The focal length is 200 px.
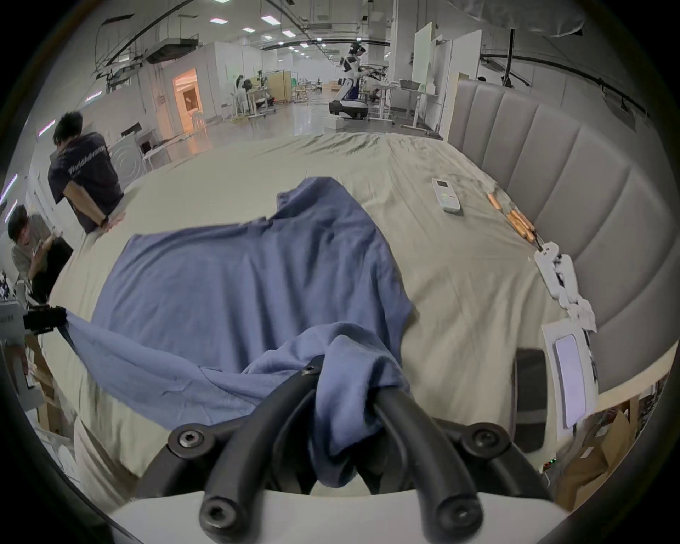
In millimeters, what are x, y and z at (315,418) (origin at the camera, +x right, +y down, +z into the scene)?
(-11, 65, 74)

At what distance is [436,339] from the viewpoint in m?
0.230

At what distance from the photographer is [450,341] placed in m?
0.227

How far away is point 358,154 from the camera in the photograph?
1.893 ft

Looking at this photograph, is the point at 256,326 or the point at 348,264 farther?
the point at 348,264

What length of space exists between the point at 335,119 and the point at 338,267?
3.016 metres

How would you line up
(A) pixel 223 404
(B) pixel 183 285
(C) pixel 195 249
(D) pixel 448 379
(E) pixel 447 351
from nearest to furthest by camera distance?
(A) pixel 223 404 → (D) pixel 448 379 → (E) pixel 447 351 → (B) pixel 183 285 → (C) pixel 195 249

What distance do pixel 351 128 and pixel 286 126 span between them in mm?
1251

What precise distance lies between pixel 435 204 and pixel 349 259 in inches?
10.26

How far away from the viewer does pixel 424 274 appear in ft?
0.957

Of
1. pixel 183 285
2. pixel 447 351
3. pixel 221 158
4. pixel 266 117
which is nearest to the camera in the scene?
pixel 447 351

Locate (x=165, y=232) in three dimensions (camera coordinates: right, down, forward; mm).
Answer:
(-419, -95, 358)

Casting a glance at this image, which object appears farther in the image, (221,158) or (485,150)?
(221,158)

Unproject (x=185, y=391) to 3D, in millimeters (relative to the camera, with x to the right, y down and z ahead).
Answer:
(-190, 146, 169)

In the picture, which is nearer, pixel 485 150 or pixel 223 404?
pixel 223 404

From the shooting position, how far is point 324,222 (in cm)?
34.3

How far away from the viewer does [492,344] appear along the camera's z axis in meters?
0.216

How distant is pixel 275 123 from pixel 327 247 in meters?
4.296

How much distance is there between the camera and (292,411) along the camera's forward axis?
62mm

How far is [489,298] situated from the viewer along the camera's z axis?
26.2cm

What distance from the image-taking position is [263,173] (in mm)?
504

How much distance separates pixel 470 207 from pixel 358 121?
138.34 inches

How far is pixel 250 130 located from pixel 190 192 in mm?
3723
